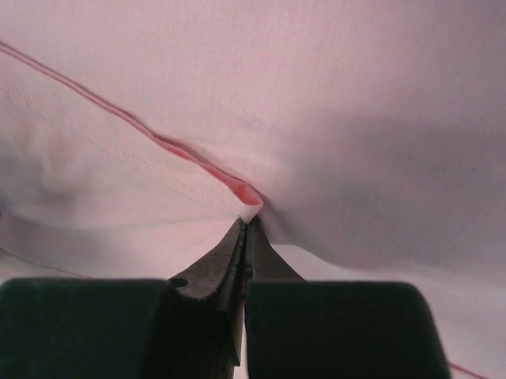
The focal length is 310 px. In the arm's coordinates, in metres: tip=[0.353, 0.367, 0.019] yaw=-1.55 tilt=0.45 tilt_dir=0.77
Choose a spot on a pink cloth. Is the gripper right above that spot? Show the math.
Pink cloth: at (357, 110)
Spot straight below the gripper: (248, 226)
Gap right in the picture ≈ 0.041 m
Gap up in the picture ≈ 0.061 m
Picture right, in the arm's axes = (cos(yaw), sin(yaw)) = (cos(-1.55), sin(-1.55)) = (0.021, -1.000)
Picture up, in the arm's axes = (-sin(yaw), cos(yaw)) = (1.000, 0.021)
Move = gap right × picture right + gap up × picture up = 0.041 × (0.021, -1.000) + 0.061 × (1.000, 0.021) = (0.062, -0.040) m
New position = tip + move = (0.353, 0.367) + (0.062, -0.040) = (0.415, 0.327) m
Distance to move = √(0.062² + (-0.040)²) = 0.074 m
Lined up (within 0.02 m)? 0.074 ≥ 0.02, so no
